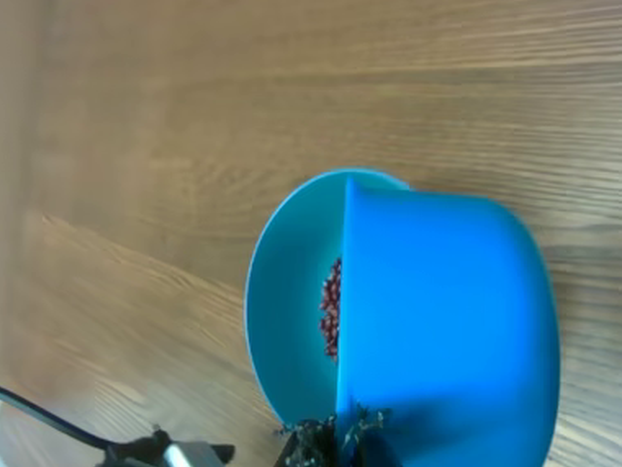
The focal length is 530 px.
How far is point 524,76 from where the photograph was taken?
347 millimetres

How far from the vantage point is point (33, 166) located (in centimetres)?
92.2

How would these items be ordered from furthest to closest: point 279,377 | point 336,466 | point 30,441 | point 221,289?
1. point 30,441
2. point 221,289
3. point 279,377
4. point 336,466

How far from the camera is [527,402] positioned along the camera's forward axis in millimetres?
101

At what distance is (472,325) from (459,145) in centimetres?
29.4

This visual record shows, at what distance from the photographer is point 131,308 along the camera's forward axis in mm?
664

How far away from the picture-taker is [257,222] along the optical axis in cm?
51.8

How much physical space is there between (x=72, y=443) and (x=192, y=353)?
0.30 m

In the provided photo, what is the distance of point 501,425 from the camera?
99 millimetres

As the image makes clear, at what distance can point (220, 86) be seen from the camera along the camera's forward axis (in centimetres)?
58.1

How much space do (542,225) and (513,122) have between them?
74mm

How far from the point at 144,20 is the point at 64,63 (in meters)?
0.23

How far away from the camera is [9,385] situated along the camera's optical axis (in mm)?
916

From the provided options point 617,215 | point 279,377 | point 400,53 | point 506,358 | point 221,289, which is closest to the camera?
point 506,358

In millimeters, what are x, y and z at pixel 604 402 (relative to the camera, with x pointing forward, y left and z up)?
(293, -172, -99)

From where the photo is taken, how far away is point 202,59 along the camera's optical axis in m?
0.61

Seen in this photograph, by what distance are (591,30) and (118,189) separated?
22.88 inches

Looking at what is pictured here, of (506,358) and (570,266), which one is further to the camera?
(570,266)

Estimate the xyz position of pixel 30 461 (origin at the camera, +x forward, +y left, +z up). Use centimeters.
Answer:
(83.4, 43.1, -35.1)

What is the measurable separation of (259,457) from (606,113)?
401 millimetres

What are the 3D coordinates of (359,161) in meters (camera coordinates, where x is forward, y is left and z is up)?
(0.439, -0.040, 0.059)

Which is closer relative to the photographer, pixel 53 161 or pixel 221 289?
pixel 221 289

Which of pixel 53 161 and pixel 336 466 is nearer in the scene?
pixel 336 466
